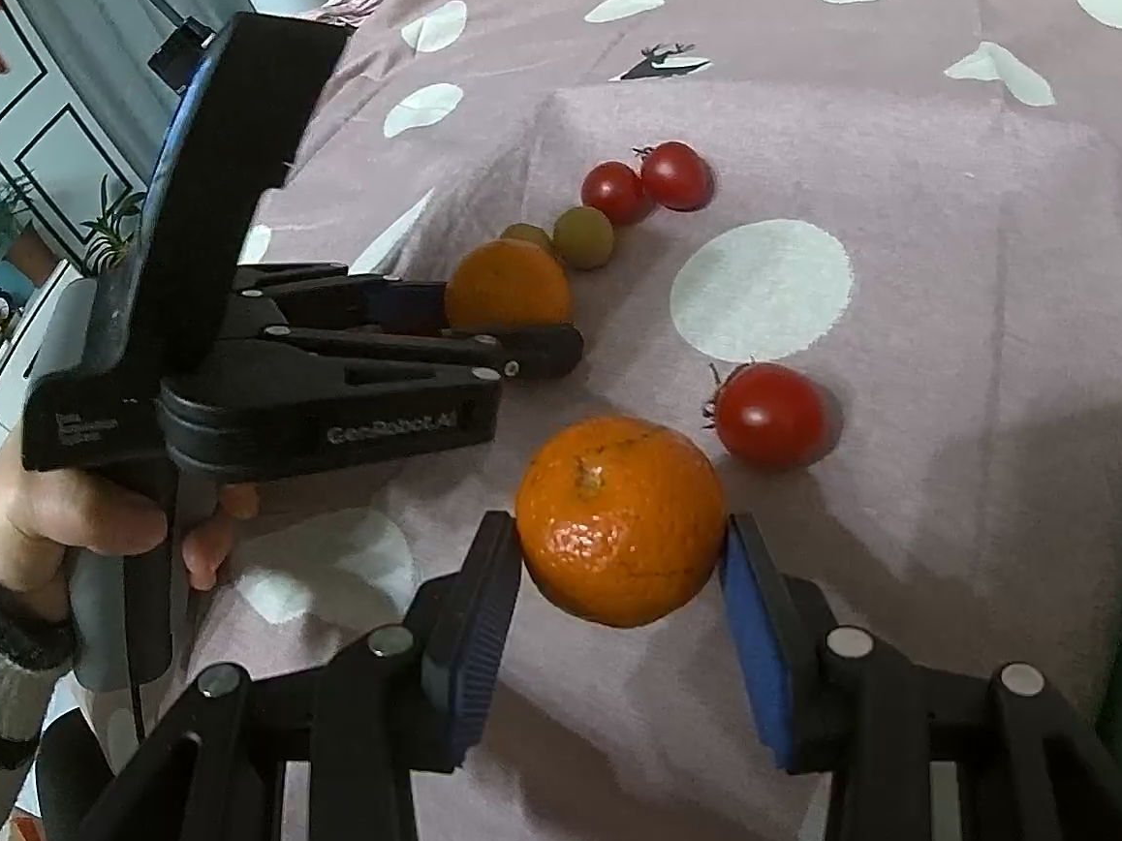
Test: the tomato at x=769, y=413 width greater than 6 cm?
no
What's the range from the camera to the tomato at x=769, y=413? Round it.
6 in
